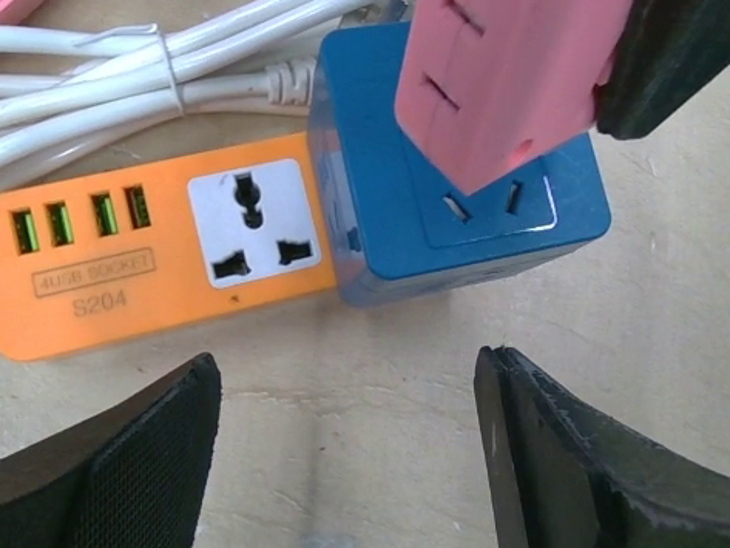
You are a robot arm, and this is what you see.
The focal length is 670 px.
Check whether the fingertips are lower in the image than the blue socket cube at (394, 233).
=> Yes.
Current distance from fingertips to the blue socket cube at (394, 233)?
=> 3.0 cm.
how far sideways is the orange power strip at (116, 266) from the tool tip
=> 7.2 cm to the left.
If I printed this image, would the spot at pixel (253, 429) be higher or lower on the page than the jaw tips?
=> Lower.
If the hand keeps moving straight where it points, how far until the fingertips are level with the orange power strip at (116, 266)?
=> 4.3 cm.
